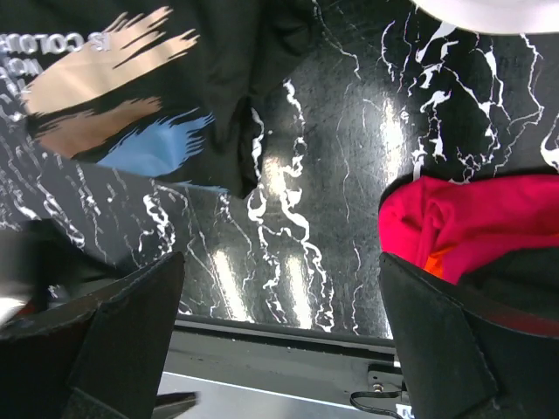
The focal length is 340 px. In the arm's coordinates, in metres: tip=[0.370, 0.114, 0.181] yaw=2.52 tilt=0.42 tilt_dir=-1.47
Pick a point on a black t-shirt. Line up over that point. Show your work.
Black t-shirt: at (146, 87)
Where the gripper would land: (338, 131)
Offset right in the picture ~ -0.151 m
Offset up in the picture ~ 0.037 m
Picture right, in the arm's axes = (cos(yaw), sin(yaw)) = (cos(2.52), sin(2.52)) = (-0.813, 0.582)
Picture up, in the arm's axes = (-sin(yaw), cos(yaw)) = (-0.582, -0.813)
Move = offset right * picture right + offset up * picture up = -0.151 * (-0.813, 0.582) + 0.037 * (-0.582, -0.813) = (0.101, -0.118) m
Goal = tip + move = (0.370, 0.114) + (0.101, -0.118) = (0.471, -0.004) m
Distance to move = sqrt(0.101**2 + (-0.118)**2) = 0.155 m
Lined up before moving (within 0.02 m)? 0.155 >= 0.02, so no
